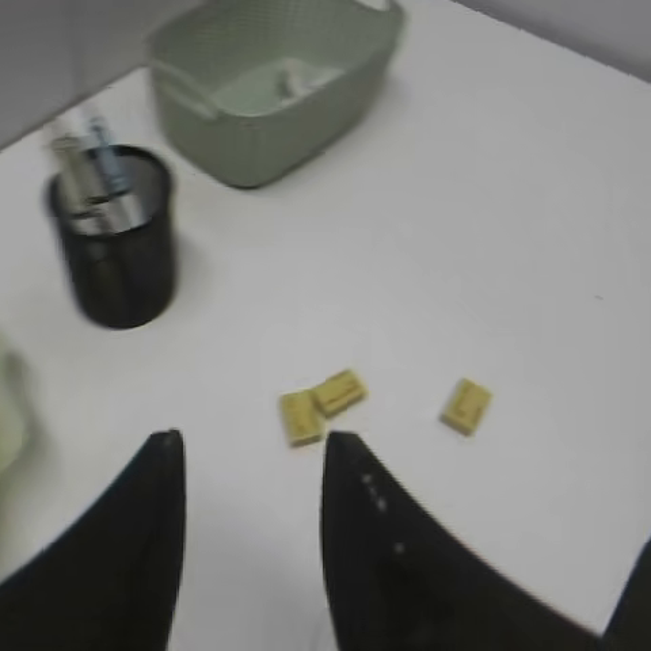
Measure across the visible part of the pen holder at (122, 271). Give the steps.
Physical size ≈ 7.2 cm
Edges: (63, 255), (170, 223)
Apparent size = √((170 - 63)² + (255 - 223)²) = 112 px
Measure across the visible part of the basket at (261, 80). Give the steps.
Physical size ≈ 19.0 cm
Edges: (155, 93), (376, 93)
Apparent size = 376 - 155 = 221 px
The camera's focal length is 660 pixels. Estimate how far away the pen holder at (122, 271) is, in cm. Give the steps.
Depth = focal length · physical size / apparent size = 660 · 7.2 / 112 = 42.4 cm
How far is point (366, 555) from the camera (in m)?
0.086
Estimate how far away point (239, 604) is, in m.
0.370
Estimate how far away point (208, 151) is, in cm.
54.2
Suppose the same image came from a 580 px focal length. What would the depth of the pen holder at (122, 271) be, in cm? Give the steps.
Depth = focal length · physical size / apparent size = 580 · 7.2 / 112 = 37.3 cm
